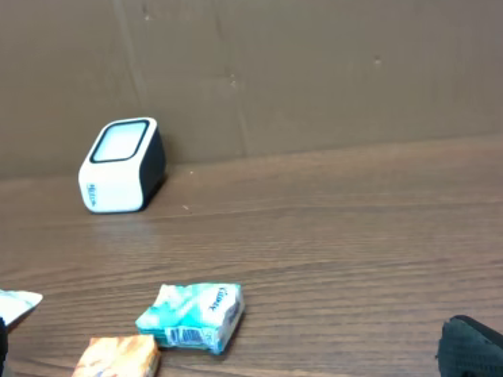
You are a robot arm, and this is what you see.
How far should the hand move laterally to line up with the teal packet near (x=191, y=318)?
Something like 0.031 meters to the left.
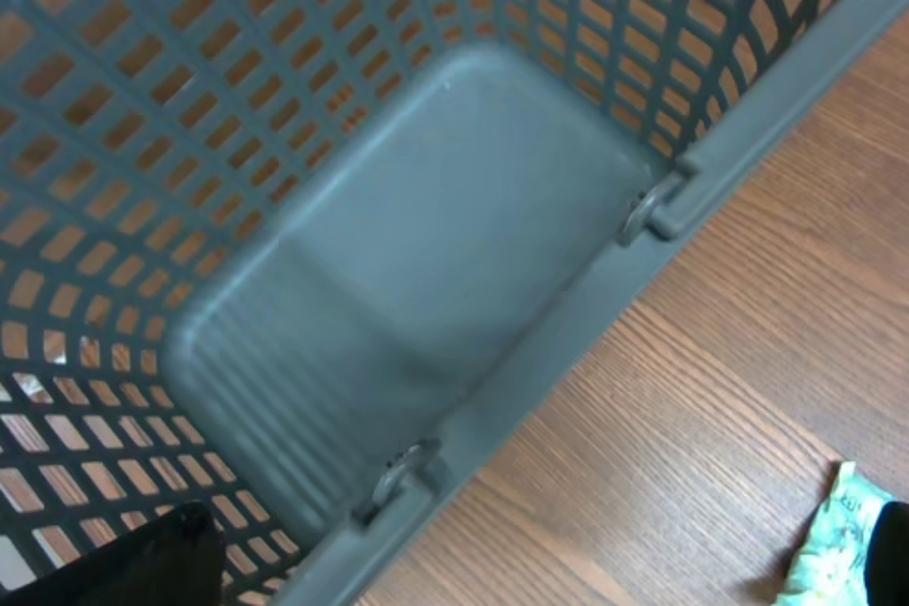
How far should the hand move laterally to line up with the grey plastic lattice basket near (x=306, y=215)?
Something like 0.159 meters to the left.
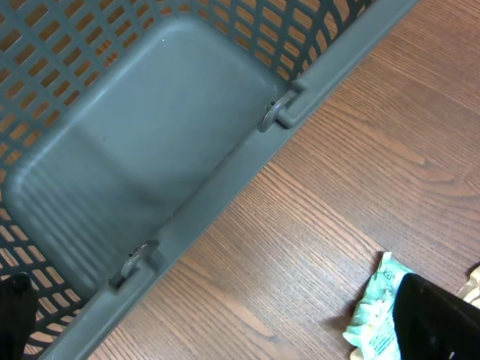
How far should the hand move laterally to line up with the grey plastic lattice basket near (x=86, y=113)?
Something like 0.155 meters to the left.
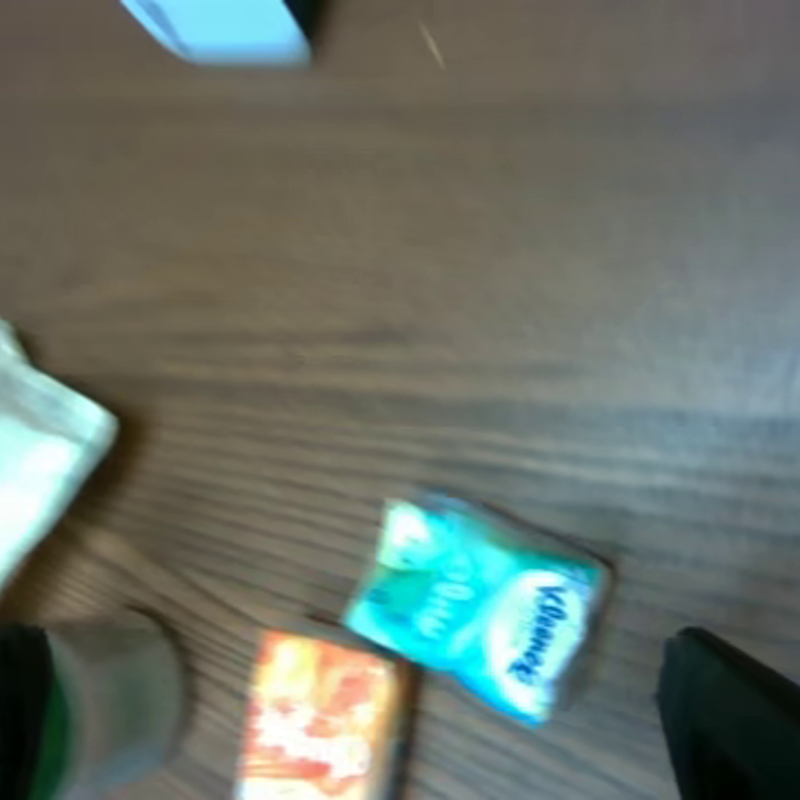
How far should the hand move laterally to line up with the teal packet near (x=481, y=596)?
Something like 0.033 meters to the right.
